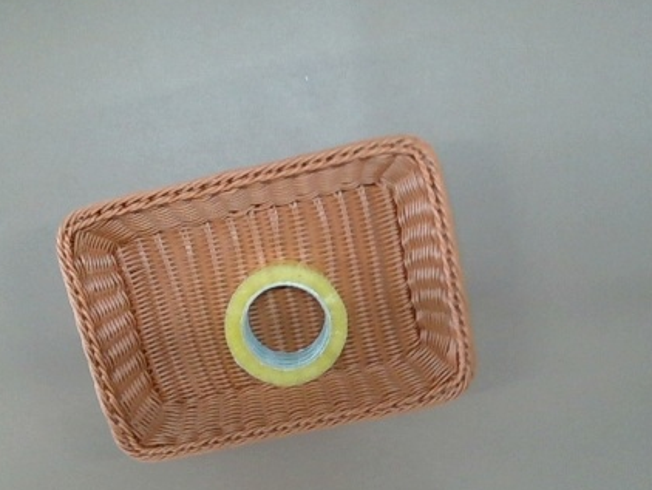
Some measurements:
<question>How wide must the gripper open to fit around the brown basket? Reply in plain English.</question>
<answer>My estimate is 242 millimetres.</answer>
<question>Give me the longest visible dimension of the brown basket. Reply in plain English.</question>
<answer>Approximately 343 millimetres.</answer>
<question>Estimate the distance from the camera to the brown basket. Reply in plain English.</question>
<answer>I'd say 587 millimetres.</answer>
